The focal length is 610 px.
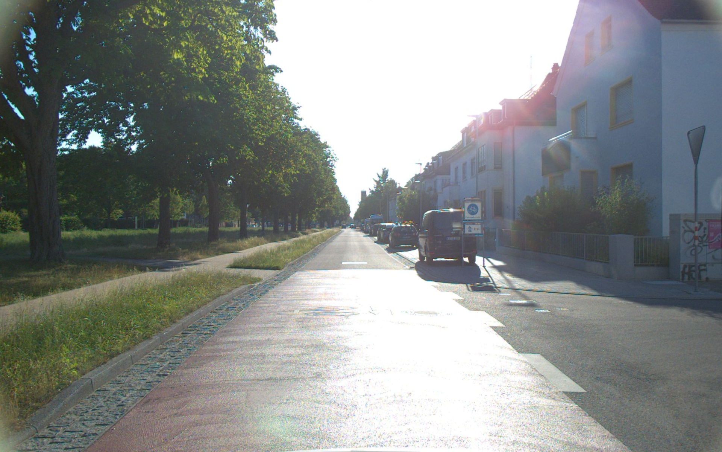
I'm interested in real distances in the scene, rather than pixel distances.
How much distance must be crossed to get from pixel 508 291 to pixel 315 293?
14.9ft

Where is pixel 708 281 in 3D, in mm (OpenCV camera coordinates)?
(8528, 1410, 15144)

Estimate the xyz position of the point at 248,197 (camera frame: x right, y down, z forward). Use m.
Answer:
(-9.84, -1.94, 50.38)

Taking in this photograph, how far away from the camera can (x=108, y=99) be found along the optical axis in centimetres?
2124

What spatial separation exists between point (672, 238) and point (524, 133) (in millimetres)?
23427

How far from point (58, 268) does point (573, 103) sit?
21748mm

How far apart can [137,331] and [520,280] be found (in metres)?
10.8

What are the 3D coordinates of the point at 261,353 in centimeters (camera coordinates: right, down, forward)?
(-120, 142, 686)

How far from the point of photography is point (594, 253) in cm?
1773

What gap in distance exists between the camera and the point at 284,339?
7.59 m

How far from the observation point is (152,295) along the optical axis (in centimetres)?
1021

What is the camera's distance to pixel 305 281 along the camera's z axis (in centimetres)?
1551

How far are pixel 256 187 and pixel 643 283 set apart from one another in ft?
124

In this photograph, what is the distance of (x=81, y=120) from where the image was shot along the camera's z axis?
24.5m

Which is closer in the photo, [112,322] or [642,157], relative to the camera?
[112,322]

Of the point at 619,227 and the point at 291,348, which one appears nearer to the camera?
the point at 291,348

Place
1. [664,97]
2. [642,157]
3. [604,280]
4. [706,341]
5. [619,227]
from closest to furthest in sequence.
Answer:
[706,341], [604,280], [619,227], [664,97], [642,157]

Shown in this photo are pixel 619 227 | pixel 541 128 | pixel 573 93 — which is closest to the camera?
pixel 619 227

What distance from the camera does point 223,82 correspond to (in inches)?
1003

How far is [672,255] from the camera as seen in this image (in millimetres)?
16014

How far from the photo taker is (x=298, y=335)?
7.90m

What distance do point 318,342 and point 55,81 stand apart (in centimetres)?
1202

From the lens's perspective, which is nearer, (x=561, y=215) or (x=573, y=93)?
(x=561, y=215)
